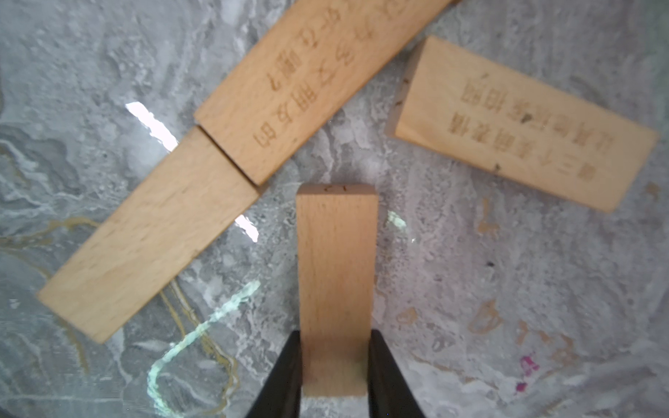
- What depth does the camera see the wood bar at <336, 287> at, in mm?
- 80 mm.
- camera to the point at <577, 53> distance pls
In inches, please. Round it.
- 3 in.
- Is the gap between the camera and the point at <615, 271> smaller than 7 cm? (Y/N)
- N.
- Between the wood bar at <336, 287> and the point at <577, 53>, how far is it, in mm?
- 105 mm.
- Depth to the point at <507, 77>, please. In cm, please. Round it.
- 7 cm.
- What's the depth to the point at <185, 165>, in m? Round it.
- 0.07 m.
